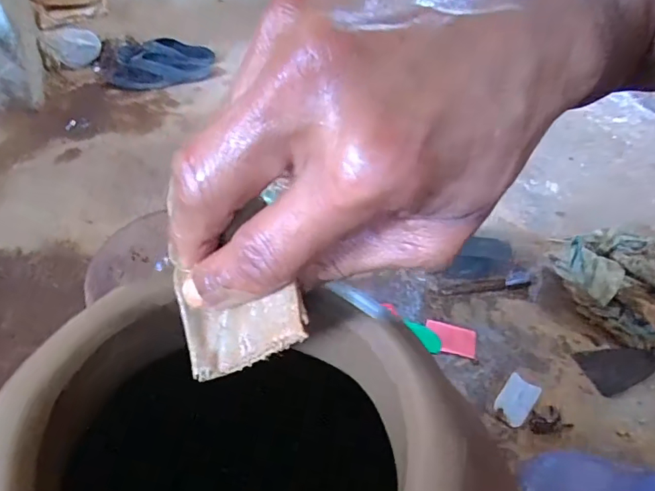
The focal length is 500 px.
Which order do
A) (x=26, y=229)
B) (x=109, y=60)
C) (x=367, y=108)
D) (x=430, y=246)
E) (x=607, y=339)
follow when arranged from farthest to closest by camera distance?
(x=109, y=60), (x=26, y=229), (x=607, y=339), (x=430, y=246), (x=367, y=108)

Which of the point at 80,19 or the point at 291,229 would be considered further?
the point at 80,19

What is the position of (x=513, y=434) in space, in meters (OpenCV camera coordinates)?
(0.221, 0.225, 0.589)

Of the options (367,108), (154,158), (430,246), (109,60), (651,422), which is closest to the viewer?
(367,108)

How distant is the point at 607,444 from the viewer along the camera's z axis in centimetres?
58.6

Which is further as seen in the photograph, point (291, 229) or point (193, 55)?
point (193, 55)

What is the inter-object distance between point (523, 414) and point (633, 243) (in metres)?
0.35

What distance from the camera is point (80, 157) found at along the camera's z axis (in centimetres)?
96.9

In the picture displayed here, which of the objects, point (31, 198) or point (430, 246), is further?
point (31, 198)

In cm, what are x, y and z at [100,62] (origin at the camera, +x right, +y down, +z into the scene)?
(-58.5, -47.0, 128.4)

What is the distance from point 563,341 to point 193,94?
96.7 cm

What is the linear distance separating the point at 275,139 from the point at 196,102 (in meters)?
1.13

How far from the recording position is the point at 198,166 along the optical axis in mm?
141

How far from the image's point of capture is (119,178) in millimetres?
925

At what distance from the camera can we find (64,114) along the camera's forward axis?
106.7cm

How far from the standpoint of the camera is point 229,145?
135 mm

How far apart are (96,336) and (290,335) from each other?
6.6 cm

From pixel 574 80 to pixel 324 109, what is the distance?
96mm

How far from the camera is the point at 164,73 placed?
1.20 metres

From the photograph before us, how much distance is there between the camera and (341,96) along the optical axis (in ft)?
0.39

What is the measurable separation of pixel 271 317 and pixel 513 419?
0.53 m

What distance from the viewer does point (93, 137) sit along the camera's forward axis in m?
1.03

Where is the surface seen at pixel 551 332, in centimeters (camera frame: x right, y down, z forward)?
(32.1, 12.5, 71.5)
